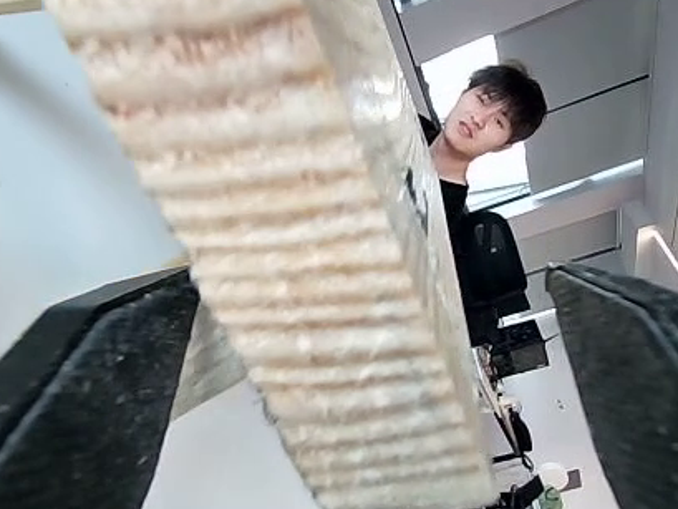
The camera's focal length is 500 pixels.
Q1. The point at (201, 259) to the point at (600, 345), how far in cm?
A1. ~6.4 cm.

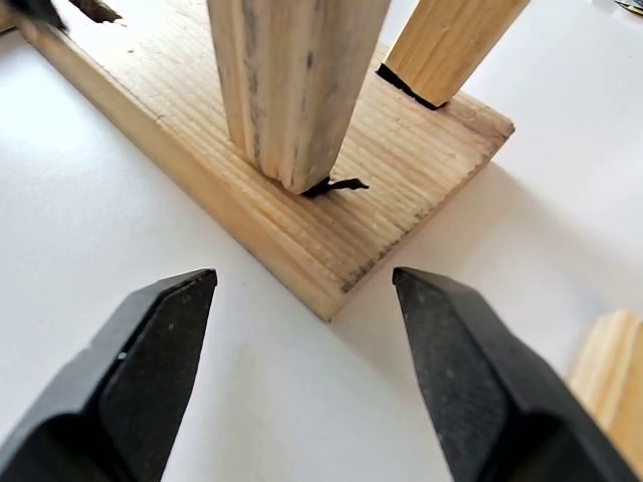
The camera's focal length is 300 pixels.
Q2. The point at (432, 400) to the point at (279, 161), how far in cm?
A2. ~8.5 cm.

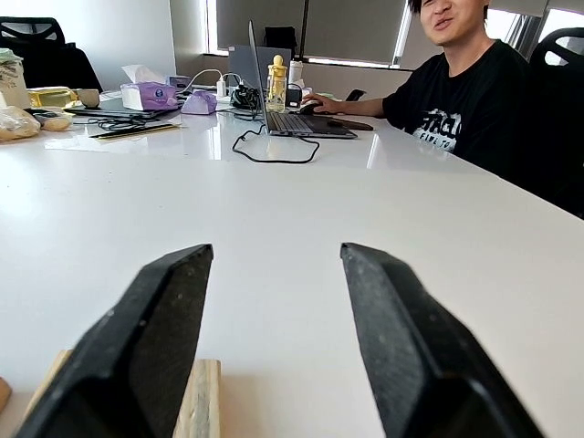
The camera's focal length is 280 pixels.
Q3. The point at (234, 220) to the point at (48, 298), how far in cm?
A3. ~17.1 cm.

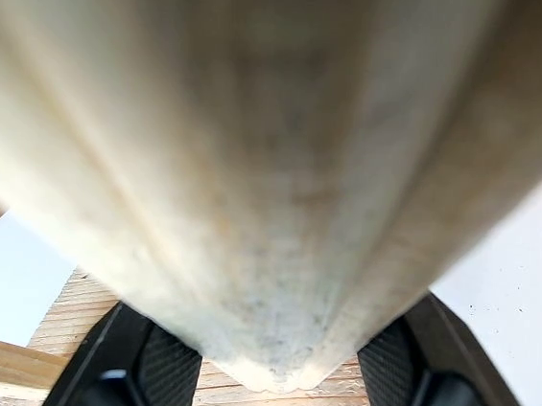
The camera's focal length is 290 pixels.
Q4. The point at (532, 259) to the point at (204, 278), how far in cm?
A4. ~25.9 cm.

